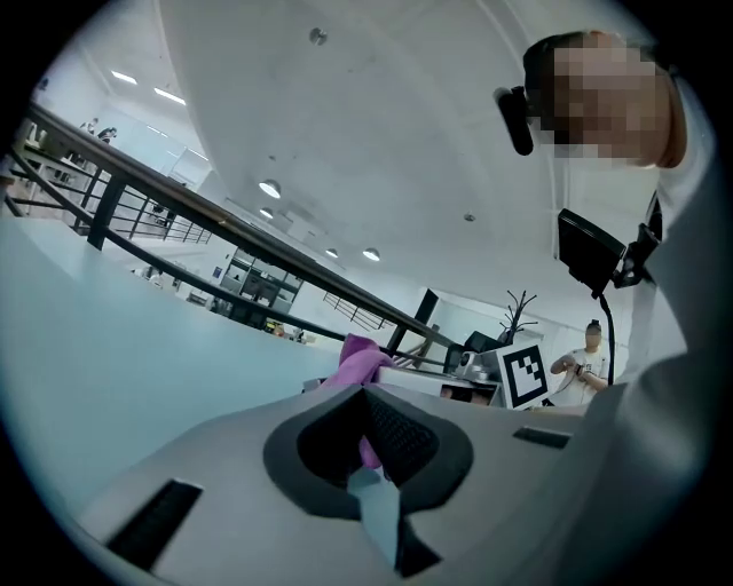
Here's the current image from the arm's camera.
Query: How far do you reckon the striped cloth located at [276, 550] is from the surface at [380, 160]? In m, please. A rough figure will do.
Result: No striped cloth in this image
